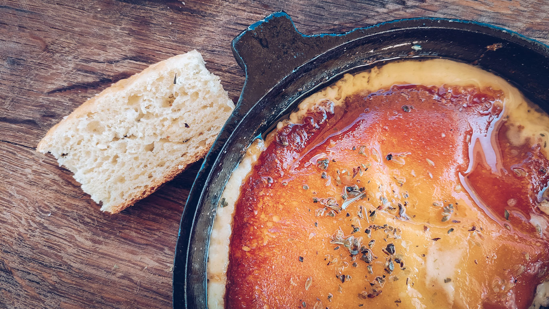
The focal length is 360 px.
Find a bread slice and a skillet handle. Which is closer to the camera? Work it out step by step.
Bread slice: at (140, 131), depth ≈ 14.4 cm
Skillet handle: at (274, 54), depth ≈ 11.8 cm
Compare the depths: 11.8 < 14.4
Answer: skillet handle
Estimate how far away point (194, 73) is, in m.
0.142
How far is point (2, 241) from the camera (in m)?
0.154
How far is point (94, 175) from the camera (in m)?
0.145
